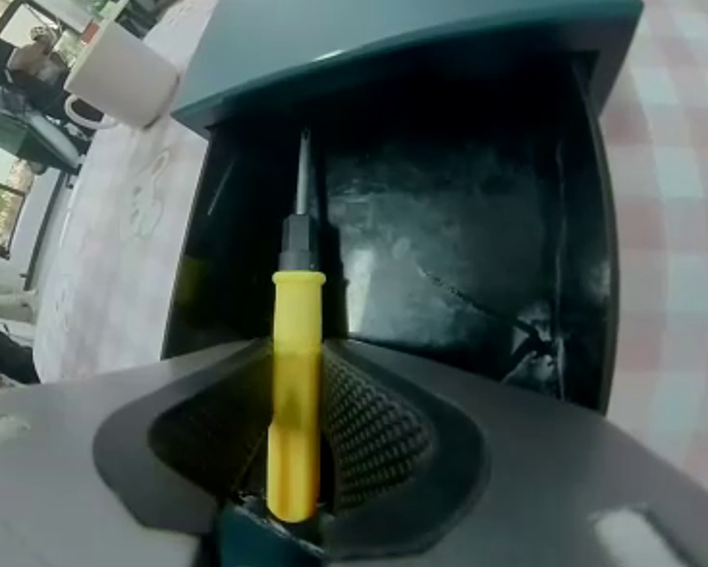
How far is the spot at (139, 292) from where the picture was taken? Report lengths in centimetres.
18.7cm

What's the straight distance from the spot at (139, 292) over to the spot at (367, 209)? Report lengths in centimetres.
18.4cm

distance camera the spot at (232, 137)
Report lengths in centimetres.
10.1cm

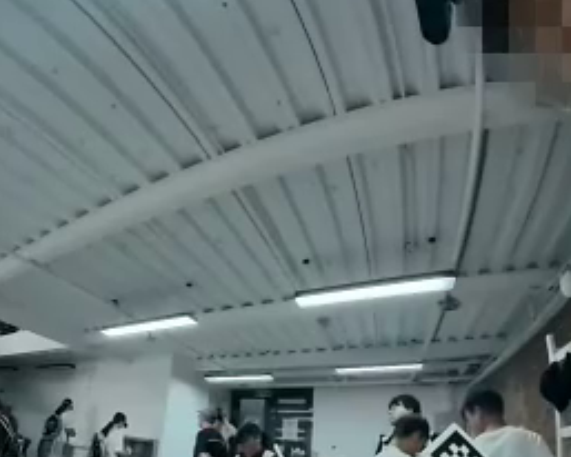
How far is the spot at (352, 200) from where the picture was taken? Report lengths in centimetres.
252.7cm

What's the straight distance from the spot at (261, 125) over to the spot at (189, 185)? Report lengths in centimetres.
52.6cm

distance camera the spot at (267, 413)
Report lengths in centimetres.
526.1cm

